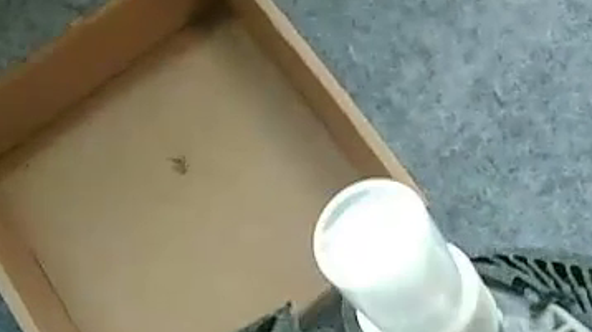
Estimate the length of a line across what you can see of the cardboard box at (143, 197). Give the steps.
Physical size ≈ 15.4 cm
Endpoints: (2, 295), (327, 71)
Size in the image = √((327 − 2)² + (295 − 71)²) = 395 px
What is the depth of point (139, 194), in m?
0.34
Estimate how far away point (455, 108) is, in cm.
33.0
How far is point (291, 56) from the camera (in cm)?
30.9
